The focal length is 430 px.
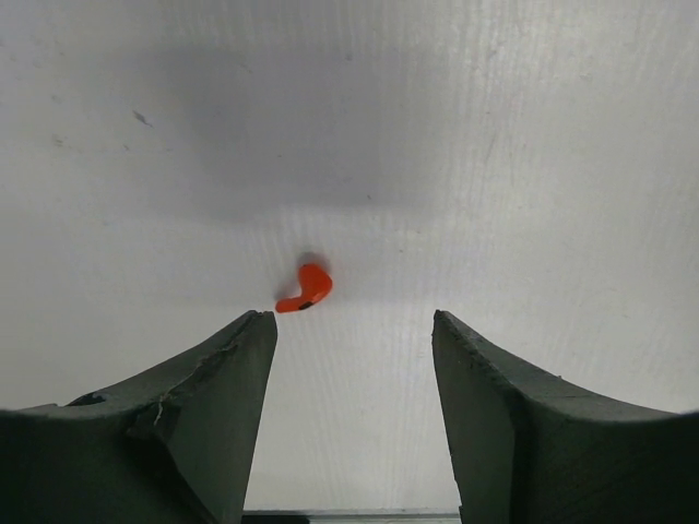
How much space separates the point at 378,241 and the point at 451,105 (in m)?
0.061

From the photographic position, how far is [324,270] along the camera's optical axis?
191mm

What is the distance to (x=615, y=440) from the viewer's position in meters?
0.045

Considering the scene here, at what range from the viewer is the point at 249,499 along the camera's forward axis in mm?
298

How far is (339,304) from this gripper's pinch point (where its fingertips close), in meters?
0.051

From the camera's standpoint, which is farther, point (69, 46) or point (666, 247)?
point (666, 247)

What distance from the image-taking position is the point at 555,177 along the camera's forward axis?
0.165 m

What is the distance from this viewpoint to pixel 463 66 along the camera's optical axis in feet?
0.473

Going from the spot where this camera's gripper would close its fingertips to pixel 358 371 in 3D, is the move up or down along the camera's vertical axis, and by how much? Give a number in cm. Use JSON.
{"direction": "down", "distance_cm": 3.7}

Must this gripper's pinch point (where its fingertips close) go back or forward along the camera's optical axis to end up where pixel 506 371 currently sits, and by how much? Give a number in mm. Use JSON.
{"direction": "back", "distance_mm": 60}

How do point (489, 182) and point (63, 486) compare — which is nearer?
point (63, 486)

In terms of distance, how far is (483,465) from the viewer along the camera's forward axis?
3.43 inches

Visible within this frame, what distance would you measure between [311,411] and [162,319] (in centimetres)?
9.7

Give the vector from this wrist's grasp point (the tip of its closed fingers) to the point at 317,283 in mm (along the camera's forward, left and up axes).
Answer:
(37, 14, 11)

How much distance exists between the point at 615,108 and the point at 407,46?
78mm

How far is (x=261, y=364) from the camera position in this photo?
5.18 inches

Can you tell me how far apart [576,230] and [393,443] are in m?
0.162

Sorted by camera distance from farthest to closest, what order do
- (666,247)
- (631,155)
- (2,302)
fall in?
(2,302) > (666,247) > (631,155)

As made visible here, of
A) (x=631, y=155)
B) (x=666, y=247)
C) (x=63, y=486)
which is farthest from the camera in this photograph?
(x=666, y=247)

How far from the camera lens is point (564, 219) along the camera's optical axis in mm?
175

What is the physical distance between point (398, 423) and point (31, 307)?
200mm

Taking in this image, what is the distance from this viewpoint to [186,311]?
0.205m

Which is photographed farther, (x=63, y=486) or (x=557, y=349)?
(x=557, y=349)

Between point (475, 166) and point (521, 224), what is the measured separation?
34mm

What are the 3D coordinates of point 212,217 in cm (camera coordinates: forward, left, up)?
(17.7, 5.7, 2.0)

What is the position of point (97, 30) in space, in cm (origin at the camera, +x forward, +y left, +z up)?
(14.0, 8.3, 7.8)

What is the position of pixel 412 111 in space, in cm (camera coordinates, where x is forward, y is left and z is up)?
(15.3, -2.2, 5.5)
